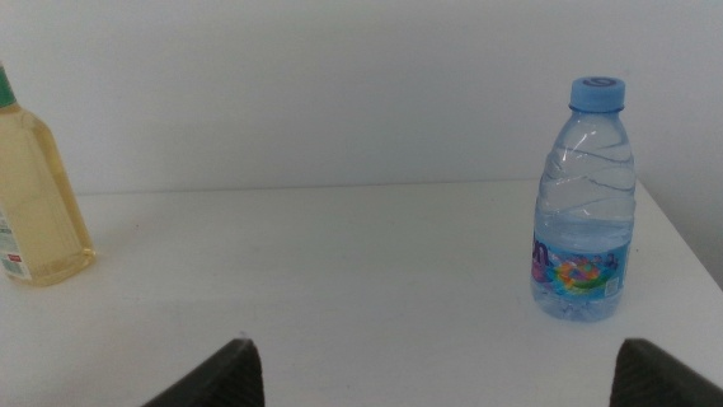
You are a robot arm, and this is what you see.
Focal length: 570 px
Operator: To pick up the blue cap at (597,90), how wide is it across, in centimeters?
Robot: Around 3.0 centimeters
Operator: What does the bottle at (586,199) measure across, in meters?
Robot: Around 0.061 meters
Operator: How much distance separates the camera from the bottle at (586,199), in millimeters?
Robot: Around 362 millimeters
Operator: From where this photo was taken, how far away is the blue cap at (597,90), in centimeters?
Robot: Around 33.2 centimeters
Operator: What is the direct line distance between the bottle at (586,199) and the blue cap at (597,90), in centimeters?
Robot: Around 6.8 centimeters
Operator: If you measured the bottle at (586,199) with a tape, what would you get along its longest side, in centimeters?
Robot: Around 16.4 centimeters
